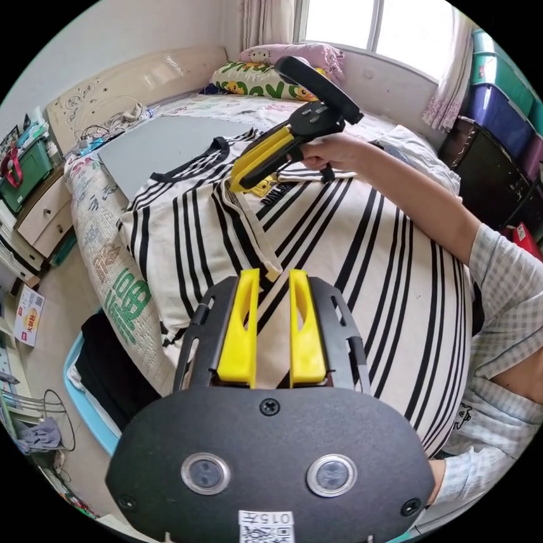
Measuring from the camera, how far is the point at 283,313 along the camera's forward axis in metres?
0.276

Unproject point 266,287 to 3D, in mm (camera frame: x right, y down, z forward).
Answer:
(-9, 26, 297)

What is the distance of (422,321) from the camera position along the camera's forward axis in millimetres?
254

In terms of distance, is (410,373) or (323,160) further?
(323,160)

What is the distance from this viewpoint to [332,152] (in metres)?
0.276

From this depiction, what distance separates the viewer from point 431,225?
1.063ft

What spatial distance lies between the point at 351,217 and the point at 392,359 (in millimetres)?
305

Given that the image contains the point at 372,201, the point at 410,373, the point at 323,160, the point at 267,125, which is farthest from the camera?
the point at 267,125

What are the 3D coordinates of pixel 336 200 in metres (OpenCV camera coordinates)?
(0.162, -0.177, 0.406)

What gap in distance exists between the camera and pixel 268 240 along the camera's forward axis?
1.121 ft

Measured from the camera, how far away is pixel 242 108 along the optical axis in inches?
37.05

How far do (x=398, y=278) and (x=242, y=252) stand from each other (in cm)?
30.9

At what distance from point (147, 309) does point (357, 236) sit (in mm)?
449

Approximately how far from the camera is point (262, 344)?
253 millimetres

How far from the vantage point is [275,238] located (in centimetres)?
34.7

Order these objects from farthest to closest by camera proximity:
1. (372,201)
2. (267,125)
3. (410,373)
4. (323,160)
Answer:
1. (267,125)
2. (372,201)
3. (323,160)
4. (410,373)

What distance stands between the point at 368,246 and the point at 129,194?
0.707 m

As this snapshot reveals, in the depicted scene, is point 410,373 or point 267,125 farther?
point 267,125

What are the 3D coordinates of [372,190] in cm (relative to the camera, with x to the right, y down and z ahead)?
(29.3, -23.3, 43.6)

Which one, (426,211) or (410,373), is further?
(426,211)

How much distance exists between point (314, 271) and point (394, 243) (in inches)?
8.49

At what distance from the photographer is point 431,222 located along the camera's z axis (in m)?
0.318

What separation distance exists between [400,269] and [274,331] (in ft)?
0.921
